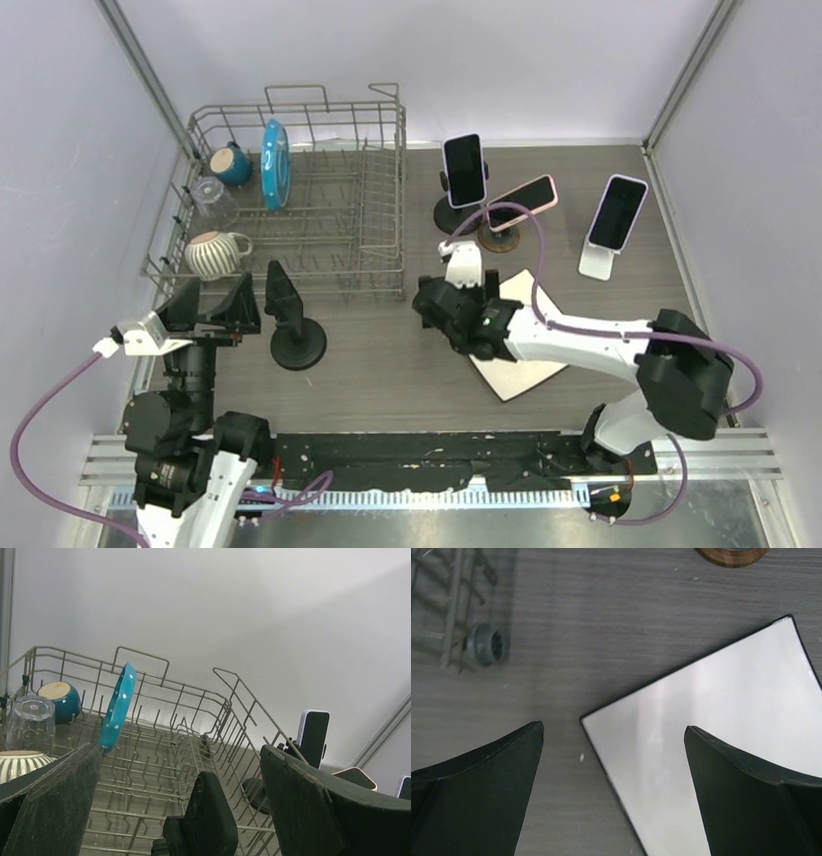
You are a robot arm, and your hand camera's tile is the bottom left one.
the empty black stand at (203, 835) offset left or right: 0.016 m to the right
